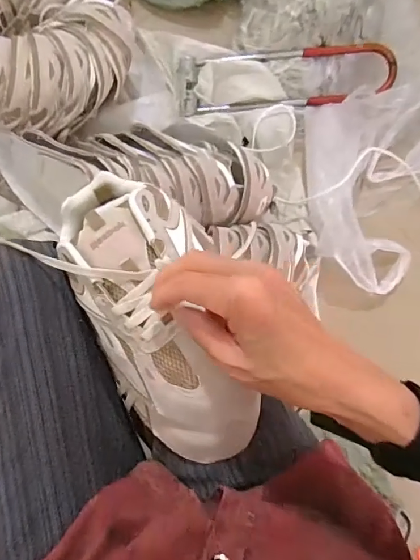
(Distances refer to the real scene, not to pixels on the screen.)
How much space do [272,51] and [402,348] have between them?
26.43 inches

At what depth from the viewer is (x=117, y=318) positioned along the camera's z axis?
1.169ft

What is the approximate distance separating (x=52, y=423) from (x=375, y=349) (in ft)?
2.732

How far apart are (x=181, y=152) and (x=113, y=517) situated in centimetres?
53.5

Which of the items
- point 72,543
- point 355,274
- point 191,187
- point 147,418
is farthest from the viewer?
point 355,274

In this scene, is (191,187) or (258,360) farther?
(191,187)

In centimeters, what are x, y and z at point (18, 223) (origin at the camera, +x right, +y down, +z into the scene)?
(-33.2, -9.8, 73.2)

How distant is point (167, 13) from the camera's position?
0.898 metres

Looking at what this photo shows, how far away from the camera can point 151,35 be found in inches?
33.46

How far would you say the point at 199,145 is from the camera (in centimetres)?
75.5

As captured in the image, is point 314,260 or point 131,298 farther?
point 314,260

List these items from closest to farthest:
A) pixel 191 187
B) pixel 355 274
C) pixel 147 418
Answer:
pixel 147 418 → pixel 191 187 → pixel 355 274

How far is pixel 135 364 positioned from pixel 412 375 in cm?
82.2

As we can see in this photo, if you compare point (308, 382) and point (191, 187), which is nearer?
point (308, 382)

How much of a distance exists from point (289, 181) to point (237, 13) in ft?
1.167

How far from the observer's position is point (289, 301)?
274mm

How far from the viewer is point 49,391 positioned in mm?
359

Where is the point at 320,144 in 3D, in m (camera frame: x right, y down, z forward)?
(0.188, -0.234, 0.794)

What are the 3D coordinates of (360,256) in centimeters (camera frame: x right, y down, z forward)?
(24.7, -3.8, 76.5)

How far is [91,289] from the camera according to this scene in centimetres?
36.0

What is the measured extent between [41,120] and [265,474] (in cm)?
62.2

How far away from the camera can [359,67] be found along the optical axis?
0.830 m

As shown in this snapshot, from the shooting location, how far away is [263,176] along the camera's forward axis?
73.4 centimetres
